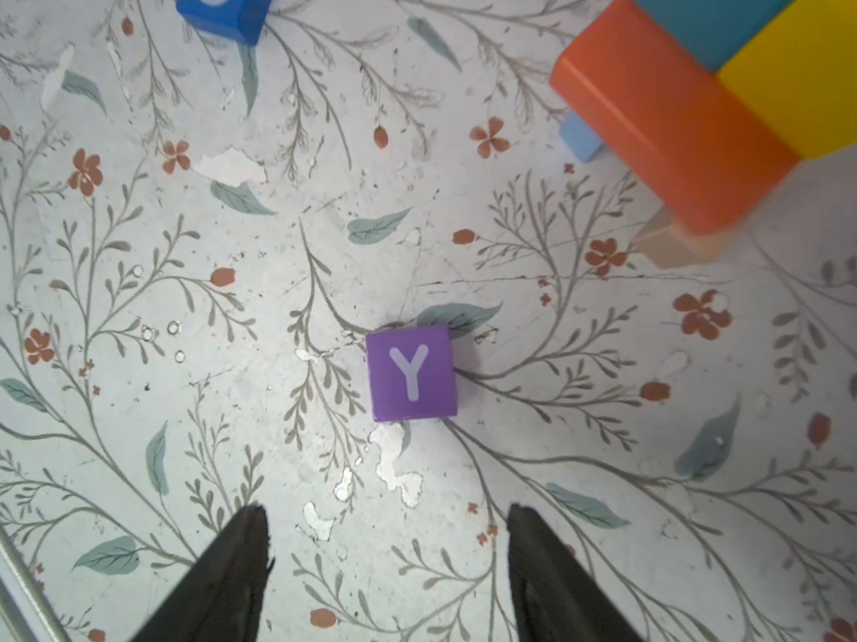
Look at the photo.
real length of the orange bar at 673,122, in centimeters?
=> 5.9 centimeters
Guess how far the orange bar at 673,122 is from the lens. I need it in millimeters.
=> 108 millimeters
